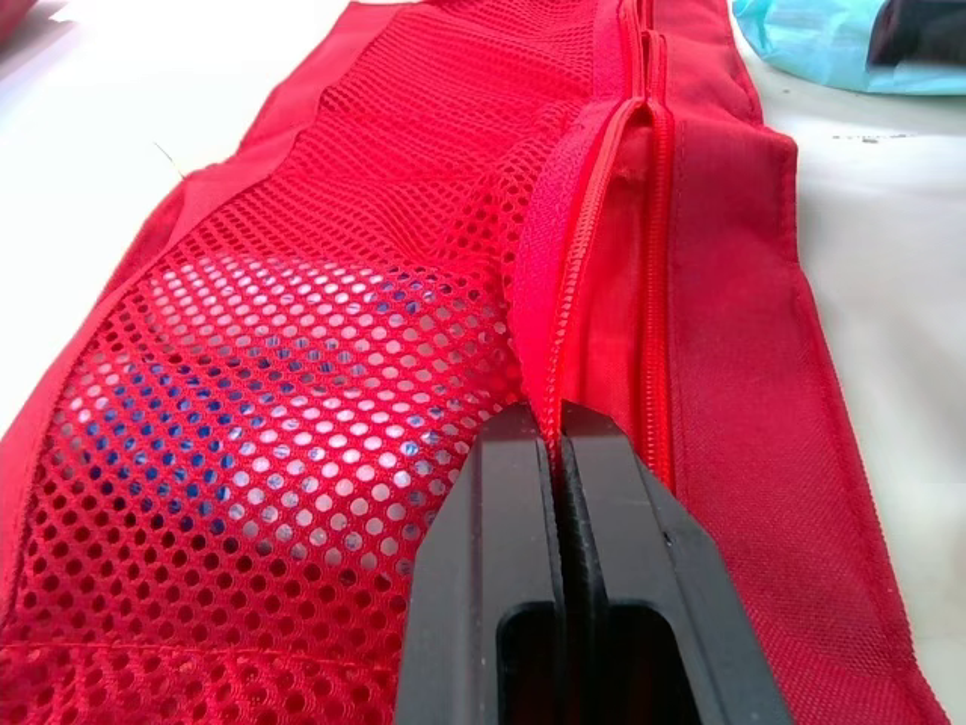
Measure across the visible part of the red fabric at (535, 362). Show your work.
Real span: about 16.3 cm
Endpoints: (55, 362), (829, 362)
Span in the image = 829 - 55 = 774 px
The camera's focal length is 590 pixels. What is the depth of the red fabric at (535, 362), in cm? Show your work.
Distance = focal length * real span / span in the image = 590 * 16.3 / 774 = 12.4 cm
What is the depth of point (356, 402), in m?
0.105
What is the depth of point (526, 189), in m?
0.131
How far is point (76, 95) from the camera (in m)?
0.306
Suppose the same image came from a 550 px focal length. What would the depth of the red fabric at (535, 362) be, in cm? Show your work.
Distance = focal length * real span / span in the image = 550 * 16.3 / 774 = 11.6 cm
